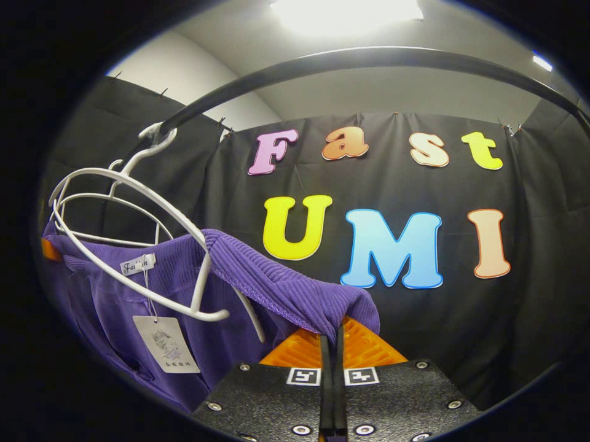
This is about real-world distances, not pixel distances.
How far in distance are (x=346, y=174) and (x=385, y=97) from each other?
6.308 feet

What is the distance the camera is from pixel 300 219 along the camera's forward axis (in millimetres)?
846

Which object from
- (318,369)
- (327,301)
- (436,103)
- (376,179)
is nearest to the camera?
(318,369)

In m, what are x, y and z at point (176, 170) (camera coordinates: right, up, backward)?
(-0.737, 0.343, -1.005)

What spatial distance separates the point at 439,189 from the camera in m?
0.602

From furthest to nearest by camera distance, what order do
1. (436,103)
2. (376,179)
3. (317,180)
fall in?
1. (436,103)
2. (317,180)
3. (376,179)

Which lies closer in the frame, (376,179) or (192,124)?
(376,179)

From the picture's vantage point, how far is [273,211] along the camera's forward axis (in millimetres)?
923

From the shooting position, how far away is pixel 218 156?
1198mm

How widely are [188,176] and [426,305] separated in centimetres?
140.2

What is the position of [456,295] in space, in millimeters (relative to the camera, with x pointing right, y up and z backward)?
(531, -292, -453)

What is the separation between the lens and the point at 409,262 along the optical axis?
22.41 inches

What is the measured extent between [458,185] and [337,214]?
53.0 centimetres

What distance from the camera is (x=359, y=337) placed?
0.091 meters

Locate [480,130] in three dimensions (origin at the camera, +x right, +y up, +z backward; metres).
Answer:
(0.925, 0.569, -0.572)

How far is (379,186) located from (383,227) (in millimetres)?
198

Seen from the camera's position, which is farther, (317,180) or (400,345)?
(317,180)

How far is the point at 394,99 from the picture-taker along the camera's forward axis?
172.5 centimetres

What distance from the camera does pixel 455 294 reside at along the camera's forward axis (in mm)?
456

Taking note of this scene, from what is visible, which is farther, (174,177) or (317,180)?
(174,177)

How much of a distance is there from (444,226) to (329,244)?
443mm

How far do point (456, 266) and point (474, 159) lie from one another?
0.563 meters

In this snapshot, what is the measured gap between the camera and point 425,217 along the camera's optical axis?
0.592m
